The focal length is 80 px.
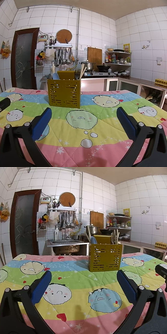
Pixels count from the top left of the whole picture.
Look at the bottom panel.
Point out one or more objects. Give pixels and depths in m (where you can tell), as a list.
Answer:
- steel sink [65, 242]
- door [24, 223]: 1.198 m
- fork [112, 239]: 0.404 m
- quilt-covered table [70, 269]: 0.358 m
- yellow perforated utensil holder [104, 257]: 0.347 m
- blue spoon [93, 241]: 0.372 m

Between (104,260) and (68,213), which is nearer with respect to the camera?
(104,260)

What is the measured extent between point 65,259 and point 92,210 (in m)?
1.752

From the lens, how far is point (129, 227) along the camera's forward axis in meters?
1.886

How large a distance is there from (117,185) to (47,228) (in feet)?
8.891

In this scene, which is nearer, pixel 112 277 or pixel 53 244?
pixel 112 277

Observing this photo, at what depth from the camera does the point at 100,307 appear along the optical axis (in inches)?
6.32

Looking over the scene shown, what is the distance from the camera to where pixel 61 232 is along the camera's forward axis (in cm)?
156.0

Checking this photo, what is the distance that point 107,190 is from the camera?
6.255 ft

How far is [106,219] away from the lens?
2091 mm

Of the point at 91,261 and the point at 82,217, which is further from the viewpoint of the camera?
the point at 82,217

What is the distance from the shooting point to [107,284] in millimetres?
257

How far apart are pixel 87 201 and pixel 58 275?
1937 mm

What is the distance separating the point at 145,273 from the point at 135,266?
8.3 centimetres

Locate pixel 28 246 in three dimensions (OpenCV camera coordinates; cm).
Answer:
(-112.6, -8.2, 133.7)

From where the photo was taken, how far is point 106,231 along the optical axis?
163.9cm

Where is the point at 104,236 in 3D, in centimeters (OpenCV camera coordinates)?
(11.4, -7.6, 40.6)

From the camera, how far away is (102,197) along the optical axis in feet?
6.213
